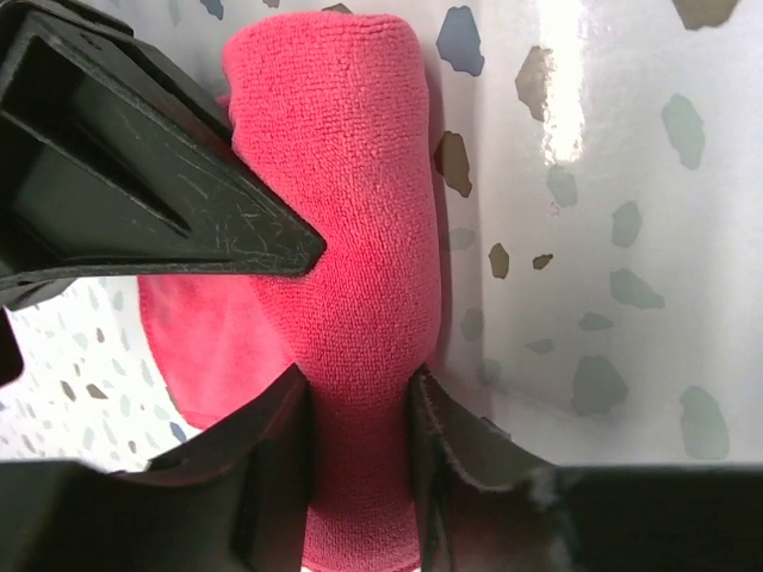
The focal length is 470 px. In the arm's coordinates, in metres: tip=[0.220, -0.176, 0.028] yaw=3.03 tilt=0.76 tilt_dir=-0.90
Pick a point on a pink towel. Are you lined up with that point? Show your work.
Pink towel: at (329, 100)
Where the gripper would land if lowered straight down: (397, 343)
Gap right in the image ≈ 0.005 m (measured parallel to the ground, though from here the point appears left of the landing spot)
Gap up in the image ≈ 0.078 m
Image right, in the arm's axes = (cos(yaw), sin(yaw)) = (cos(3.03), sin(3.03)) = (-0.994, 0.111)
Image up, in the arm's axes = (-sin(yaw), cos(yaw)) = (-0.111, -0.994)
Move = gap right × image right + gap up × image up = 0.005 × (-0.994, 0.111) + 0.078 × (-0.111, -0.994) = (-0.014, -0.077) m
Target = tip + move = (0.220, -0.176) + (-0.014, -0.077) = (0.206, -0.253) m
Distance to move = √((-0.014)² + (-0.077)²) = 0.078 m
Lined up (within 0.02 m)? 0.078 ≥ 0.02, so no
